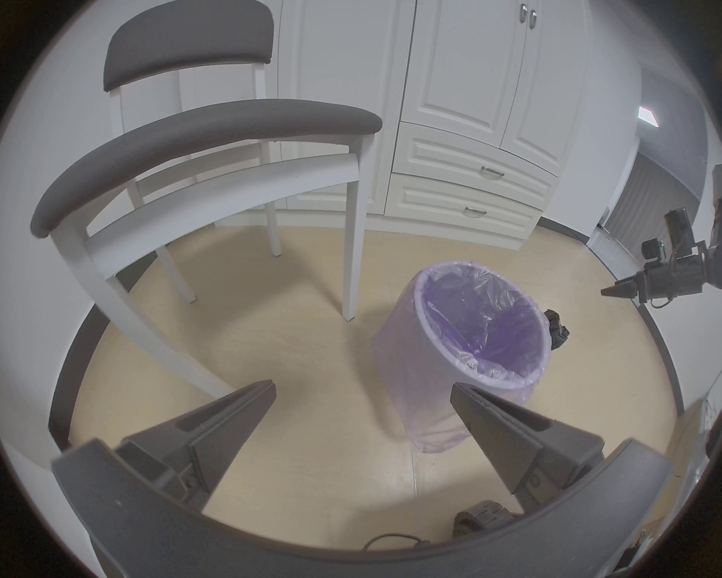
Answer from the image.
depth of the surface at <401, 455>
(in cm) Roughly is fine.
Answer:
30cm
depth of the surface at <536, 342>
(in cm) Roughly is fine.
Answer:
23cm
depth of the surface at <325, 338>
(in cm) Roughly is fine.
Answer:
47cm
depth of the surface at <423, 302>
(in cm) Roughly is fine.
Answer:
25cm
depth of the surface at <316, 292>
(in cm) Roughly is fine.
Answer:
56cm
